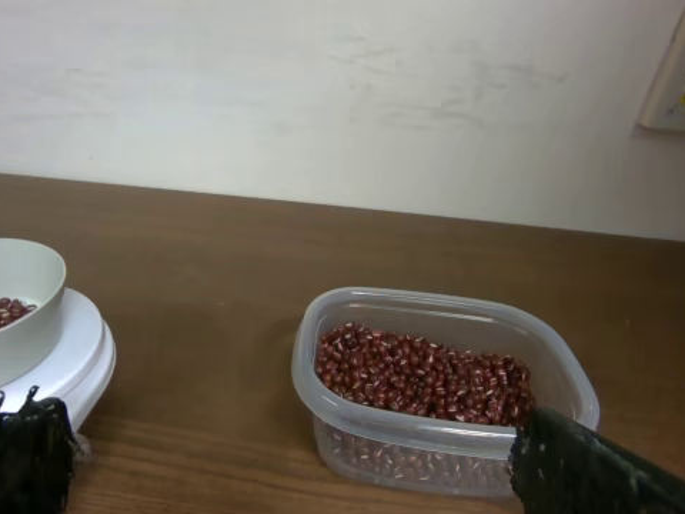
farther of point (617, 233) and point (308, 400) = point (617, 233)
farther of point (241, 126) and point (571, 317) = point (241, 126)
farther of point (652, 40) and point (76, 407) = point (652, 40)
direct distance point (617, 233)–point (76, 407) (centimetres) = 65.8
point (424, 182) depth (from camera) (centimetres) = 61.4
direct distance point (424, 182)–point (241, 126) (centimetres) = 24.6
